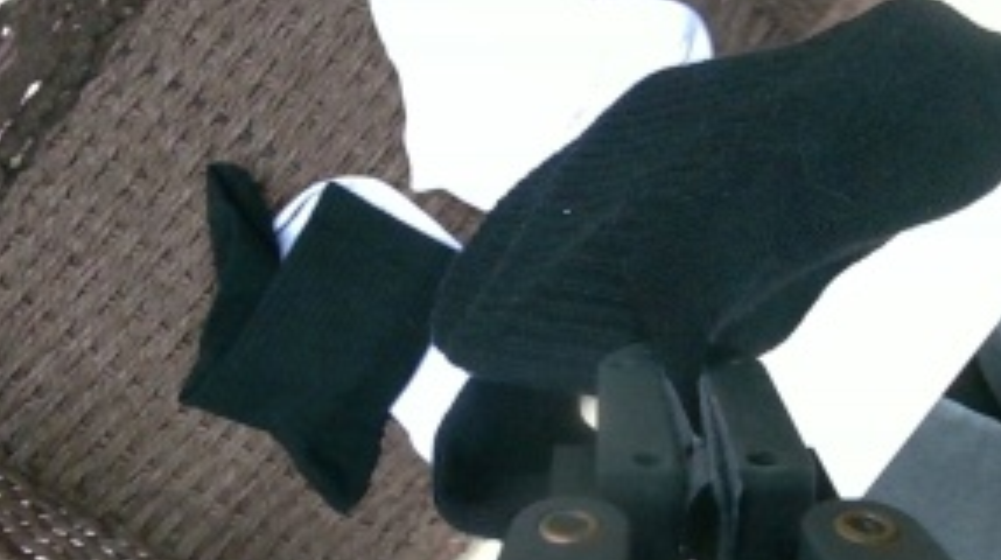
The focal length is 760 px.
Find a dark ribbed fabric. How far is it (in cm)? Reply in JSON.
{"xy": [316, 341], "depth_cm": 33.5}
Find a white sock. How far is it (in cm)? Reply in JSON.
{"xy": [516, 50], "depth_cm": 33.1}
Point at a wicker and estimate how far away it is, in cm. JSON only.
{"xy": [141, 57], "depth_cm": 33.4}
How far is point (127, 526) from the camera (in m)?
0.362
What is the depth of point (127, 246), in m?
0.345
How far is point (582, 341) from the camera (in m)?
0.148
